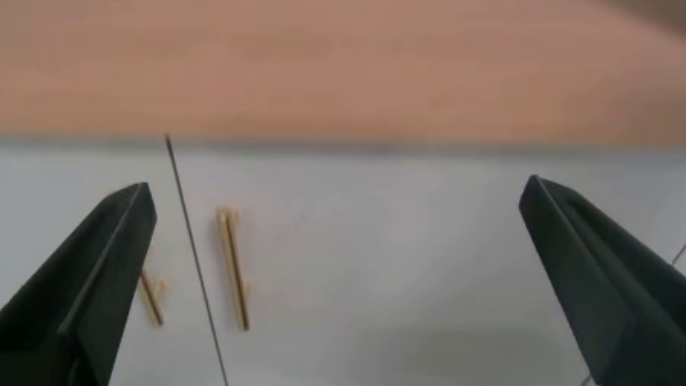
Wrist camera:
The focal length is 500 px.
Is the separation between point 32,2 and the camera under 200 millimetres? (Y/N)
N
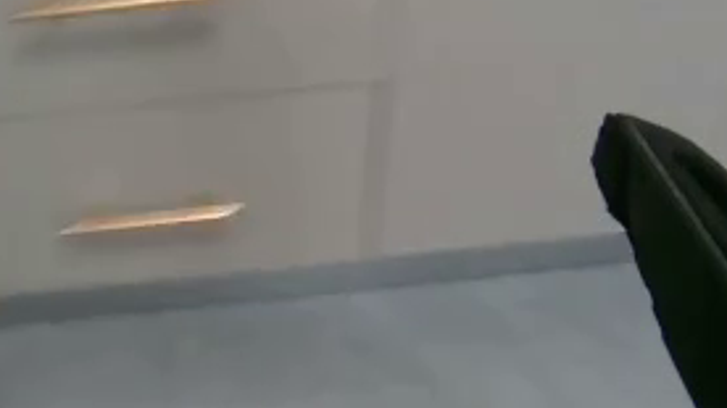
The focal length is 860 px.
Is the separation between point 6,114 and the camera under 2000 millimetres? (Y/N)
Y
